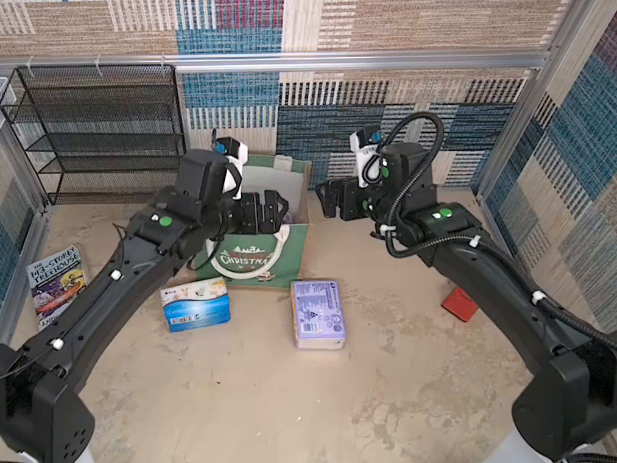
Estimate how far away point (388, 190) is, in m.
0.655
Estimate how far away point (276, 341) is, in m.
0.964
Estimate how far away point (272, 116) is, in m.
1.097
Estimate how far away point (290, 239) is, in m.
0.873
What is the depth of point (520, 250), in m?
1.116
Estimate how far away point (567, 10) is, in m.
0.891
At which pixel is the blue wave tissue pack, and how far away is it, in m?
(199, 304), 0.922 m
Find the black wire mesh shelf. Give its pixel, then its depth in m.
(80, 128), 1.110 m
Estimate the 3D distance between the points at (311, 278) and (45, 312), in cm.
58.8
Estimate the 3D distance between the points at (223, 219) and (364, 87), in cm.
57.7
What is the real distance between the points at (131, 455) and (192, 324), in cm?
26.2
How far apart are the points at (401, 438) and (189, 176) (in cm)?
62.2
